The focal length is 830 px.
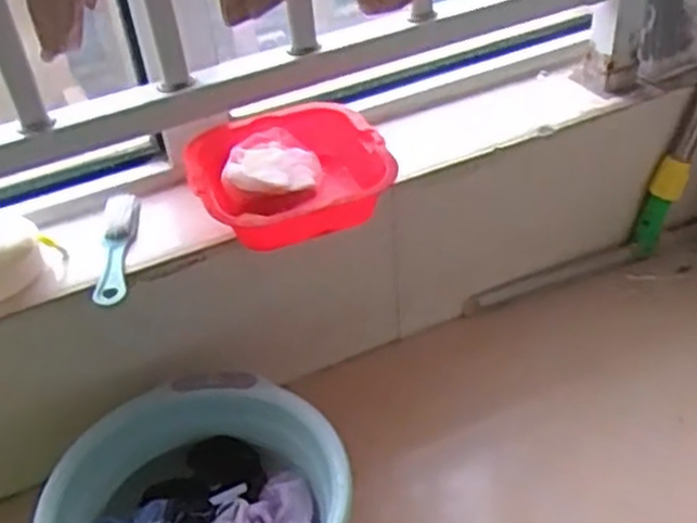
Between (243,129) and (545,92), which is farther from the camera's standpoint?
(545,92)

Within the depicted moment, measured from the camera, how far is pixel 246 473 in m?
0.865

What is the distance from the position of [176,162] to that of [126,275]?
0.157 meters

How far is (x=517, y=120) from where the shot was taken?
98.0cm

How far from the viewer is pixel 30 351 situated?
80.2 centimetres

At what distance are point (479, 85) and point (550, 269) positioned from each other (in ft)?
0.818

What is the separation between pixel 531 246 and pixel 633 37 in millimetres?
266

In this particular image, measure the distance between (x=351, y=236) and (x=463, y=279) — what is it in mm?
191

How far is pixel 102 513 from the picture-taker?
2.579 feet

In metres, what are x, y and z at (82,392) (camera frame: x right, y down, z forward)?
(-0.283, 0.139, 0.884)

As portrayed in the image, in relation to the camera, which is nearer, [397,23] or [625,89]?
[397,23]

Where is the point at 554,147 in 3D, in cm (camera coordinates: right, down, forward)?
(23.2, -12.9, 93.5)

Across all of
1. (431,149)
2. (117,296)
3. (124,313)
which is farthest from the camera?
(431,149)

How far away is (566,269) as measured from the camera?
3.445 feet

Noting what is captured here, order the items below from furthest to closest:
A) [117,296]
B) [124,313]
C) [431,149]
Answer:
1. [431,149]
2. [124,313]
3. [117,296]

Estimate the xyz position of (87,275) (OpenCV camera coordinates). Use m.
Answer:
(-0.263, 0.014, 0.837)

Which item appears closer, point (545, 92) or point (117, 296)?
point (117, 296)

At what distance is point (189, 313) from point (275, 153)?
7.84 inches

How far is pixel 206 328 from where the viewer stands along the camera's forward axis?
0.927 metres

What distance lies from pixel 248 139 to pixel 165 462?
33.7 cm

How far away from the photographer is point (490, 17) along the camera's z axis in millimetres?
838

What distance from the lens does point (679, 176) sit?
3.350 feet

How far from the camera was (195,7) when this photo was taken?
0.780 m
